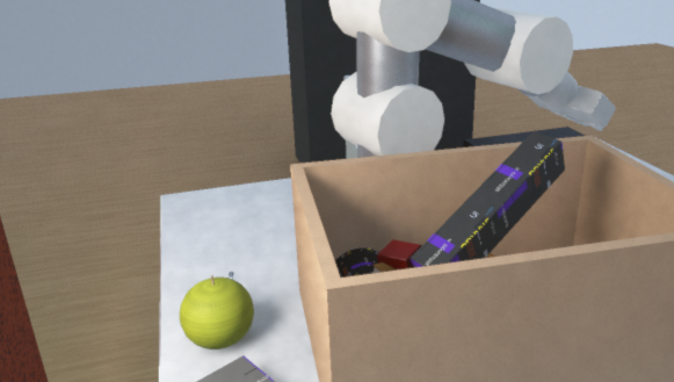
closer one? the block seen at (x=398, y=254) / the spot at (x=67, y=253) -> the block seen at (x=398, y=254)
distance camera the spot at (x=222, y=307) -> roughly 62.2 cm
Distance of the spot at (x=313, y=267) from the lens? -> roughly 53.2 cm
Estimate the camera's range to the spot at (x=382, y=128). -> roughly 69.2 cm
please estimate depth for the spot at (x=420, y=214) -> roughly 72.4 cm
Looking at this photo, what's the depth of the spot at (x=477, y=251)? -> roughly 57.4 cm
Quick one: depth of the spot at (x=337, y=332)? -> roughly 46.5 cm
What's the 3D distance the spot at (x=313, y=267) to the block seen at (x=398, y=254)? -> roughly 11.2 cm
